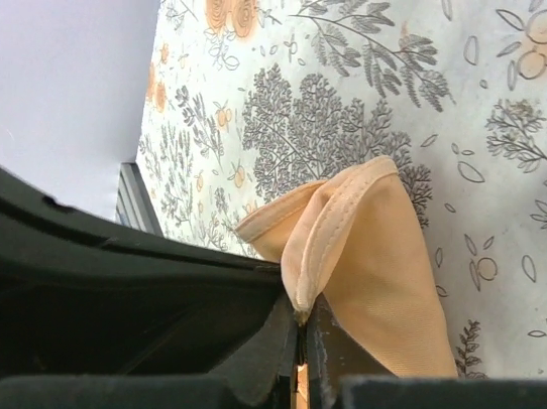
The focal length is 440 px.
(1) distance from camera to the cloth at pixel [541, 108]?
[A] 18.8 cm
[B] 28.6 cm
[C] 43.6 cm
[D] 12.3 cm
Solution: [D] 12.3 cm
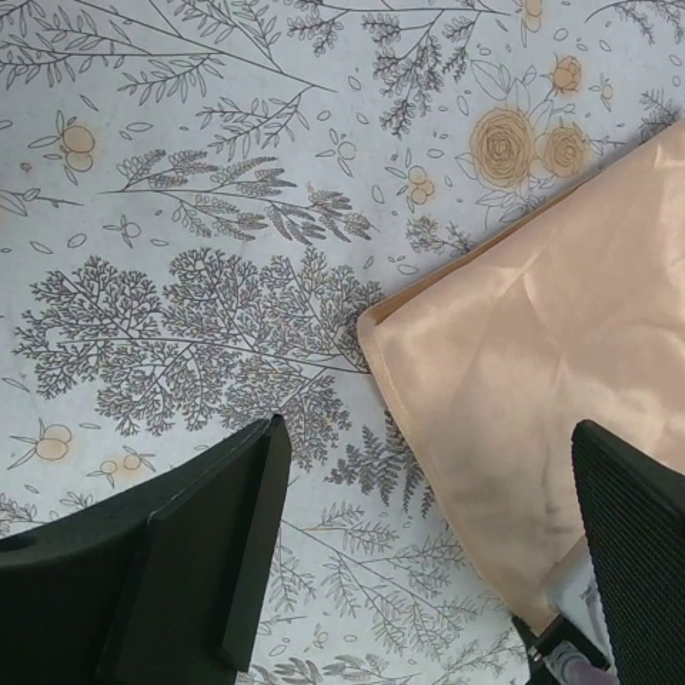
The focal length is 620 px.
(2) distance from camera to the cloth at pixel [581, 324]?
[A] 36.0 cm
[B] 52.4 cm
Solution: [A] 36.0 cm
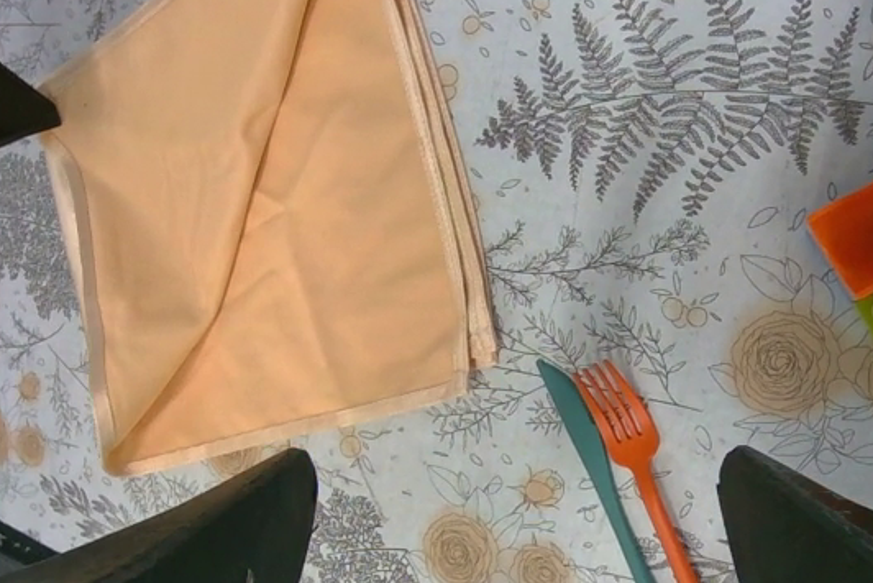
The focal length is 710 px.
(3) distance from camera to the teal utensil at pixel [558, 383]?
[A] 120.0 cm
[B] 61.3 cm
[C] 234.8 cm
[D] 31.3 cm
Solution: [D] 31.3 cm
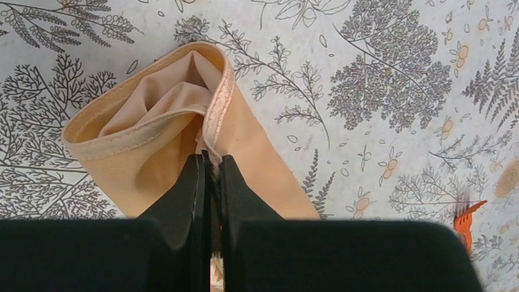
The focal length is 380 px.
(4) distance from camera to the orange utensil at pixel [462, 221]?
[A] 36.1 cm
[B] 16.9 cm
[C] 77.4 cm
Solution: [A] 36.1 cm
